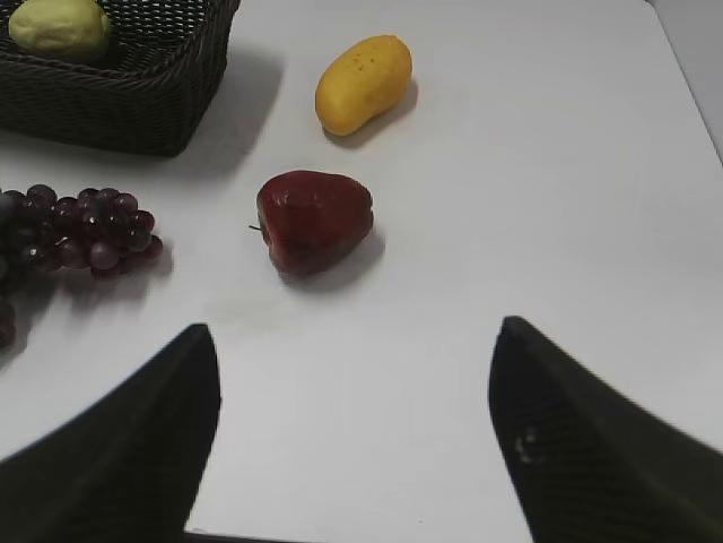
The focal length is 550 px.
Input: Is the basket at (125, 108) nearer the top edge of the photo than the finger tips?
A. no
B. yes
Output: B. yes
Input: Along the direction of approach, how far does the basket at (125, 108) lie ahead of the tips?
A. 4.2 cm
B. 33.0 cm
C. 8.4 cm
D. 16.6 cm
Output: B. 33.0 cm
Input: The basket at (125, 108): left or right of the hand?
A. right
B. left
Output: B. left
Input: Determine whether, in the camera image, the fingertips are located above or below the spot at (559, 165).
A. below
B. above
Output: A. below
